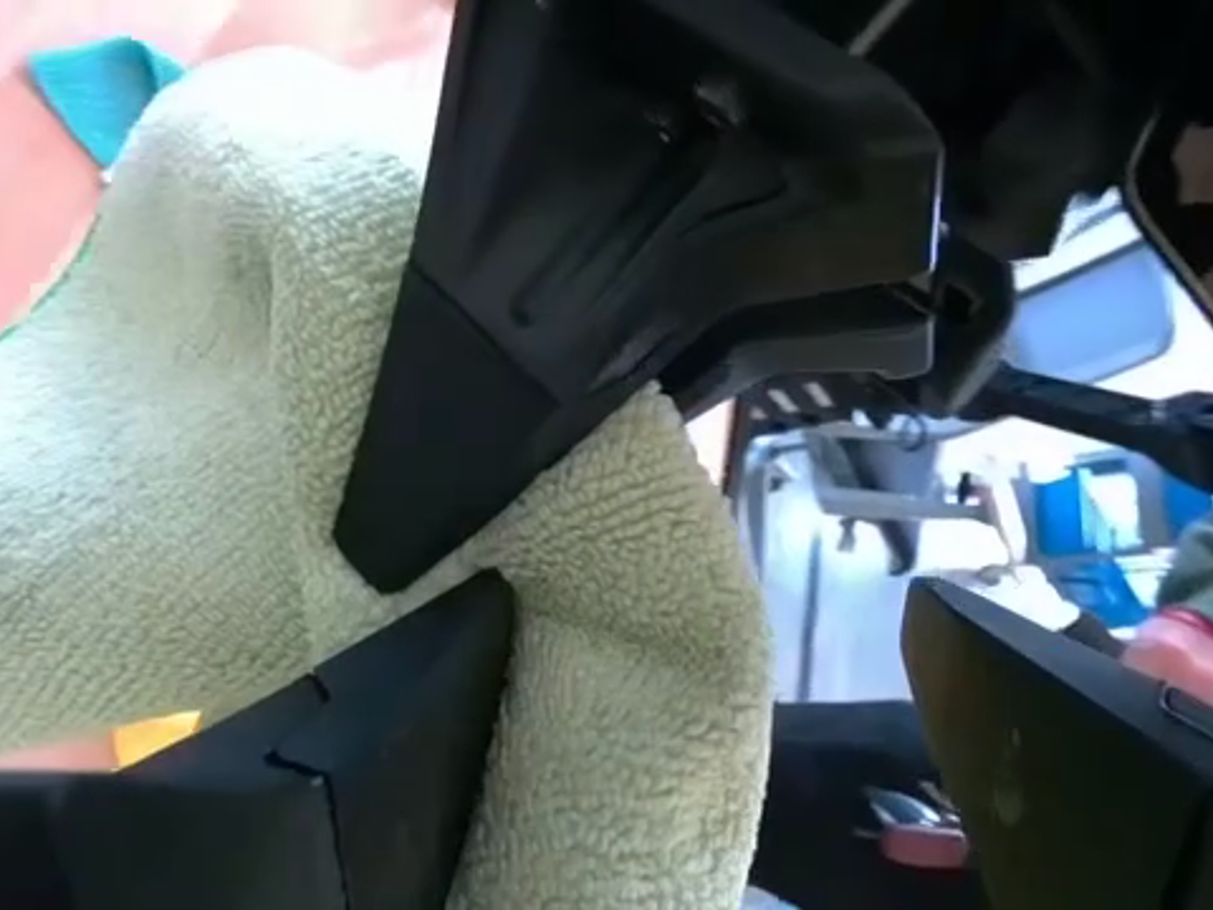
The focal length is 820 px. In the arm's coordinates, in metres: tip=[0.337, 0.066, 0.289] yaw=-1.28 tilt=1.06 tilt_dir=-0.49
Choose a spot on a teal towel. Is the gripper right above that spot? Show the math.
Teal towel: at (102, 77)
Where the gripper would land: (1, 683)
Error right in the image ~ -0.015 m (as if seen from straight overhead; perspective puts the point's pixel right of the landing spot)
Error up in the image ~ 0.252 m
Image right, in the arm's axes = (cos(yaw), sin(yaw)) = (cos(-1.28), sin(-1.28)) = (0.287, -0.958)
Image up, in the arm's axes = (-sin(yaw), cos(yaw)) = (0.958, 0.287)
Move = error right * image right + error up * image up = -0.015 * (0.287, -0.958) + 0.252 * (0.958, 0.287) = (0.237, 0.087) m
New position = tip + move = (0.337, 0.066) + (0.237, 0.087) = (0.574, 0.153) m
Length of the move = sqrt(0.237**2 + 0.087**2) = 0.252 m
Lined up (within 0.02 m)? 0.252 >= 0.02, so no
